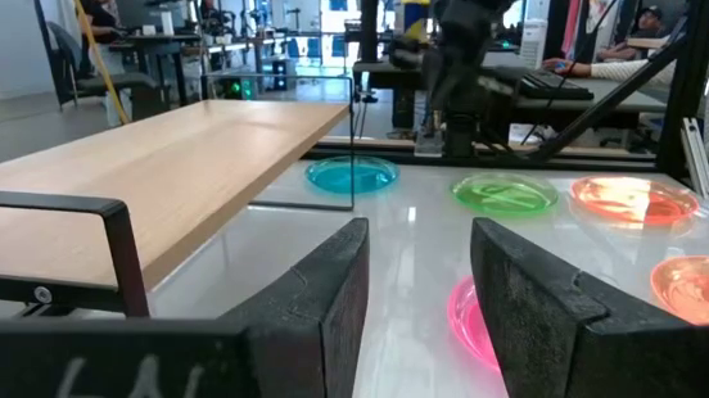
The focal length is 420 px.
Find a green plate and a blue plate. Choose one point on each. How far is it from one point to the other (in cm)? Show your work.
Green plate: pixel (498, 193), depth ≈ 61.3 cm
Blue plate: pixel (326, 172), depth ≈ 68.9 cm
Offset across the image ≈ 26.5 cm
Depth offset = 68.9 − 61.3 = 7.6 cm
Distance = √(offset across the image² + depth offset²) = √(26.5² + 7.6²) = 27.6 cm
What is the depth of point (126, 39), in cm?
329.2
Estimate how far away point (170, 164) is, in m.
0.295
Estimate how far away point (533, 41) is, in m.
3.158
